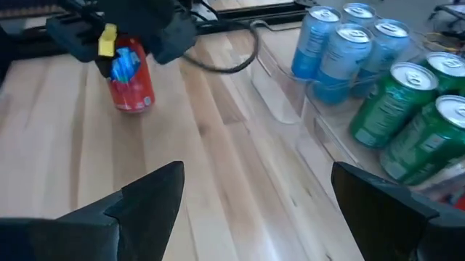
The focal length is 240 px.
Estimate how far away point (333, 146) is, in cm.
37.7
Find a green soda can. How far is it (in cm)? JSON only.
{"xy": [445, 64], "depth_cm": 31.3}
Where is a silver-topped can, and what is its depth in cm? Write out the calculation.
Position in the image: (359, 13)
Opposite edges: (343, 11), (376, 17)
Size in the image = √((376 − 343)² + (17 − 11)²) = 34 px
Actual size ≈ 5.5 cm
Distance from the camera = focal length × actual size / size in the image = 240 × 5.5 / 34 = 38.8 cm
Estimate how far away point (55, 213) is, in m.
0.29
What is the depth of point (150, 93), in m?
0.38
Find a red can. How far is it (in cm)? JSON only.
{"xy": [133, 94], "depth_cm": 35.7}
